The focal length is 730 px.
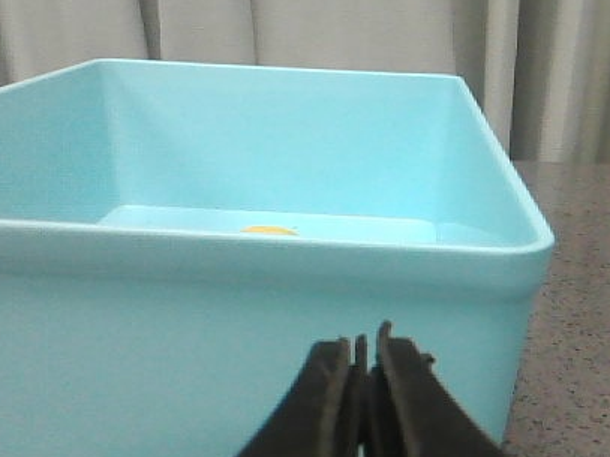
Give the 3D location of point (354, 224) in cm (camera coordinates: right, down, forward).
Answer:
(3.4, -0.3, 49.6)

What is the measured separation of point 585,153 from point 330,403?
688mm

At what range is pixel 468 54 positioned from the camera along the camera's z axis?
0.683 meters

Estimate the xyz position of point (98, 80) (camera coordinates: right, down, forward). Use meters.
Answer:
(-0.134, -0.096, 0.490)

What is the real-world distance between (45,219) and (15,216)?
32 millimetres

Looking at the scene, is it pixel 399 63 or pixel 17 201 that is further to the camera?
pixel 399 63

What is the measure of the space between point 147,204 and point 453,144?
8.74 inches

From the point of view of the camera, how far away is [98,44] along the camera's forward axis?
670mm

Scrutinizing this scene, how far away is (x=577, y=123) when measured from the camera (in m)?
0.699

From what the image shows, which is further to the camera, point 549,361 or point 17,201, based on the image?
point 17,201

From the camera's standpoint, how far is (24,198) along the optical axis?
0.400m

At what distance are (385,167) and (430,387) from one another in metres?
0.402

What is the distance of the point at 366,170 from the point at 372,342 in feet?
1.016

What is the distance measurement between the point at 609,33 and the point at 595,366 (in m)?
0.459

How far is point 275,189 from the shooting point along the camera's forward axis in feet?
1.668

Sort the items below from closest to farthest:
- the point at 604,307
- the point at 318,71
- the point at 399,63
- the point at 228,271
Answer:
the point at 228,271, the point at 604,307, the point at 318,71, the point at 399,63

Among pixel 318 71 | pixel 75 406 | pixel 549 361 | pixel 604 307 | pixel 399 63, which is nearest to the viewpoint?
pixel 75 406

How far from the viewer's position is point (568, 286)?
1.350 feet

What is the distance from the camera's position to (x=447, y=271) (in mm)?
182

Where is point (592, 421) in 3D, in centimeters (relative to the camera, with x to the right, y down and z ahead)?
(11.4, 7.7, 28.7)

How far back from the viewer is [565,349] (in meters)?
0.343

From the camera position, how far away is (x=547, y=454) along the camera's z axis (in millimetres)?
268

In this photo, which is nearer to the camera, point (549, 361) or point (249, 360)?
point (249, 360)
